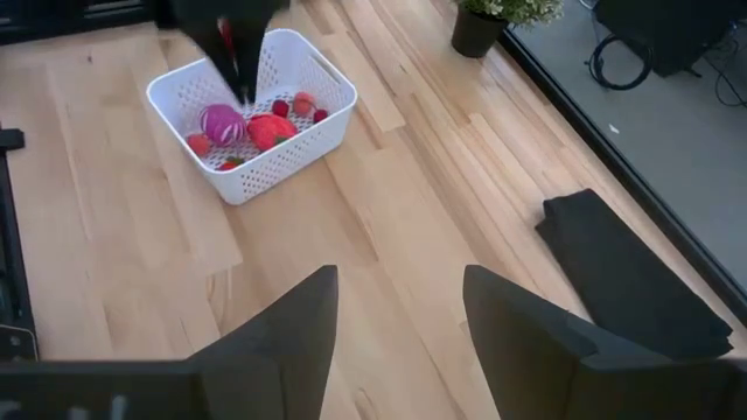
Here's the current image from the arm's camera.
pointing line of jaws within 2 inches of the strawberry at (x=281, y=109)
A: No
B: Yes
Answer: A
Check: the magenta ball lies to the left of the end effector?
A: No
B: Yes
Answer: B
